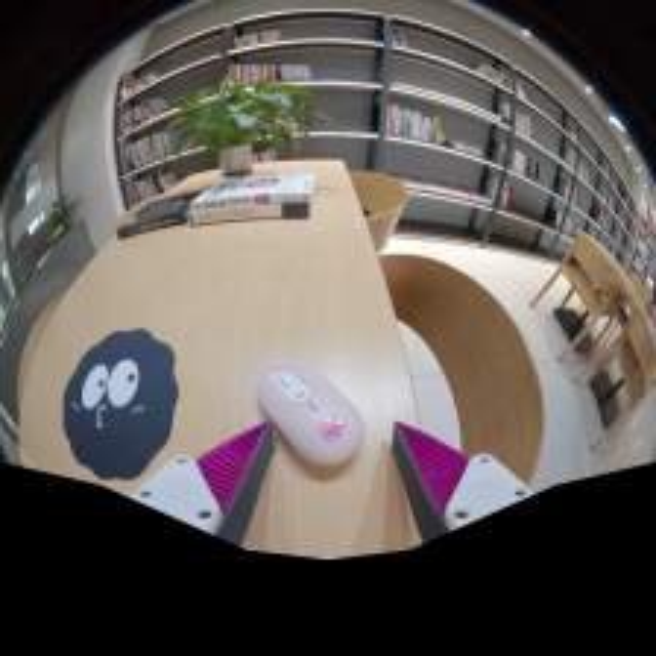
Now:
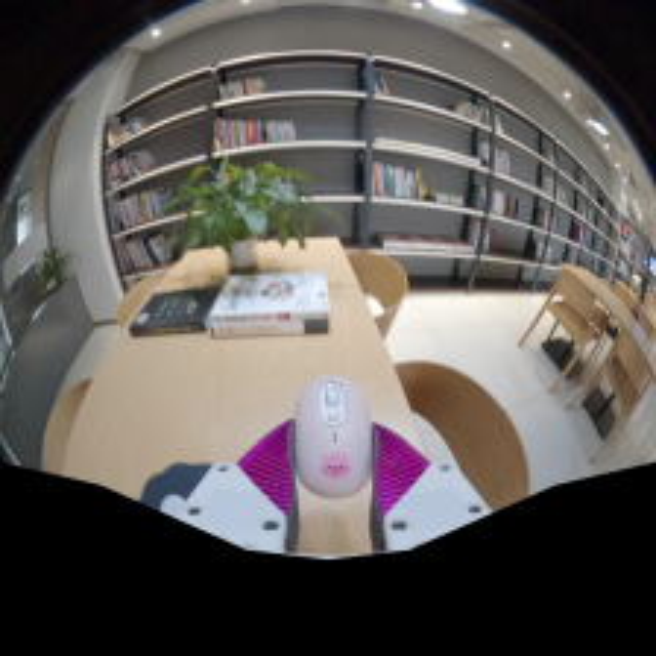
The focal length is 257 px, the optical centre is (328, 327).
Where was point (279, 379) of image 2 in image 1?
[243, 252]
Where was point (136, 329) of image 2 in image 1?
[123, 230]
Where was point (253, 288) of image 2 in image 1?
[239, 183]
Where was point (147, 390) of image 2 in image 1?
[117, 275]
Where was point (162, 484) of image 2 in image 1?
[97, 355]
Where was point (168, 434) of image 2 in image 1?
[120, 307]
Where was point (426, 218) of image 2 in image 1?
[443, 164]
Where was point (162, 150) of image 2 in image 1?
[175, 96]
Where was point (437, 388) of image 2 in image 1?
[430, 288]
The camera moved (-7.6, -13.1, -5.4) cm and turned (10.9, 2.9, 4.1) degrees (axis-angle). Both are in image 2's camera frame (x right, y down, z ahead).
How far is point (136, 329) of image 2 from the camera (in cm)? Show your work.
Same point in image 1: (123, 230)
Lens distortion: too large to triangulate
Depth ~ 53.3 cm
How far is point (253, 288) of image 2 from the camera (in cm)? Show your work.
Same point in image 1: (239, 183)
Lens distortion: too large to triangulate
Depth ~ 62.1 cm
